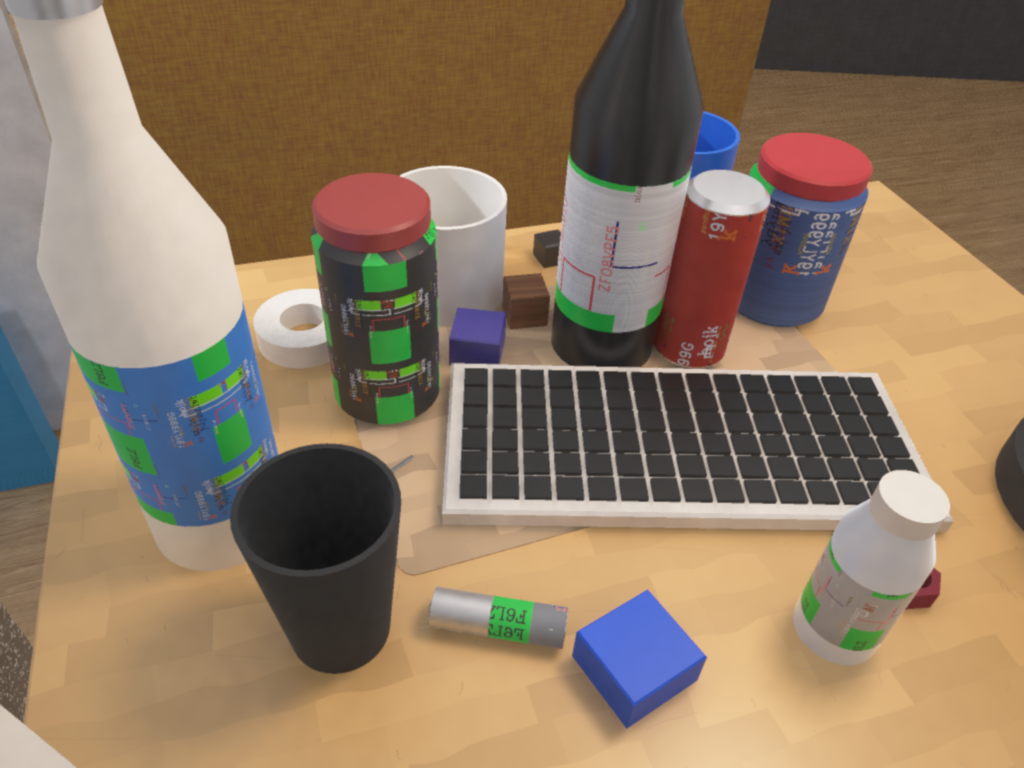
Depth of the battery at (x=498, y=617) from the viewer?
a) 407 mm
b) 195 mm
a
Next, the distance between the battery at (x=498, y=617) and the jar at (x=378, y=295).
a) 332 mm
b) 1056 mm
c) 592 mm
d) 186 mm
d
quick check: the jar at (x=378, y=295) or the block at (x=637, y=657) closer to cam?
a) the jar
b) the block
b
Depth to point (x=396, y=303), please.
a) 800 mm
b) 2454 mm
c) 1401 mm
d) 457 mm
d
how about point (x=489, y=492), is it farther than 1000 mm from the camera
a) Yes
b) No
b
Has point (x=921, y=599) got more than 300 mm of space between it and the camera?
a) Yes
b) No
a
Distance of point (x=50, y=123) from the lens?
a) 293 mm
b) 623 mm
a
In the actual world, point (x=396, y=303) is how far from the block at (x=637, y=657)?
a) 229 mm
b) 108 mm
a
